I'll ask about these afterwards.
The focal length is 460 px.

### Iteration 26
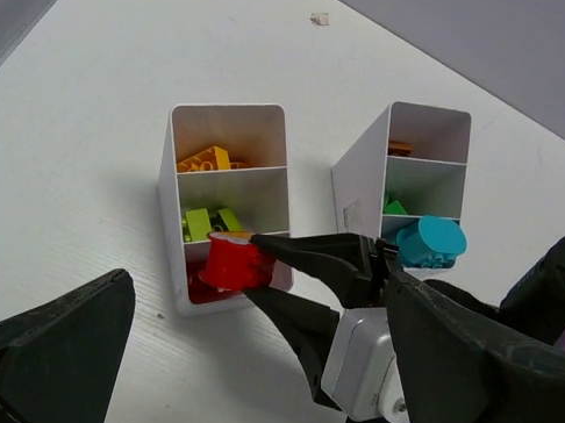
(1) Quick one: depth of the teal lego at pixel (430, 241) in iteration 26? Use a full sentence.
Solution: The teal lego at pixel (430, 241) in iteration 26 is at a depth of 42.5 cm.

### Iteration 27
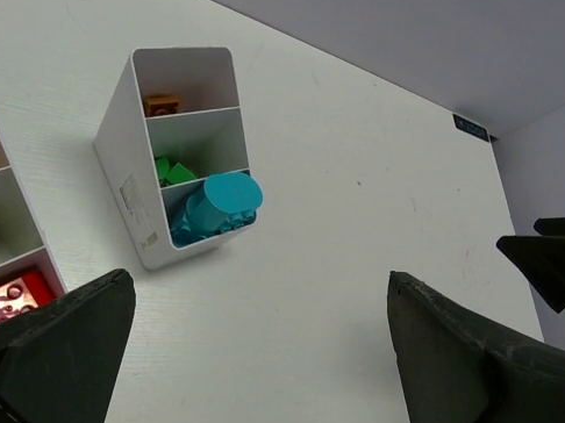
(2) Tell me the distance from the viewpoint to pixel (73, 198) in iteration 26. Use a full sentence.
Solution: Measured from the camera, pixel (73, 198) in iteration 26 is 43.1 cm away.
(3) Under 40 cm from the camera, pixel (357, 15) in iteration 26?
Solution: no
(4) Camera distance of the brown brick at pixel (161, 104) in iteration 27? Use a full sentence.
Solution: From where the picture was taken, the brown brick at pixel (161, 104) in iteration 27 is about 41.5 cm away.
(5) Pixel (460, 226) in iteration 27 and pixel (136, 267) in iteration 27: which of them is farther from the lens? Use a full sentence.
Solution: For pixel (460, 226) in iteration 27 versus pixel (136, 267) in iteration 27, the deeper object is pixel (460, 226) in iteration 27.
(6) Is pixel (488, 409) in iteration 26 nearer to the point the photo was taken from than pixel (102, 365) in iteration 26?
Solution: yes
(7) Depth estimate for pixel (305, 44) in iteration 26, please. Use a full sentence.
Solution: The z-distance from the camera to pixel (305, 44) in iteration 26 is 59.6 cm.
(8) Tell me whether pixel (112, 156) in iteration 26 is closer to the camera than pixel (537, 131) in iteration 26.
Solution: yes
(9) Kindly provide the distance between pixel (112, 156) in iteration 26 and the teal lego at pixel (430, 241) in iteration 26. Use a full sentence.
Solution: The distance separating pixel (112, 156) in iteration 26 and the teal lego at pixel (430, 241) in iteration 26 is roughly 32.2 cm.
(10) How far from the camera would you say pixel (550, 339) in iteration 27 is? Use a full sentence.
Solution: The distance from the camera to pixel (550, 339) in iteration 27 is 80.4 cm.
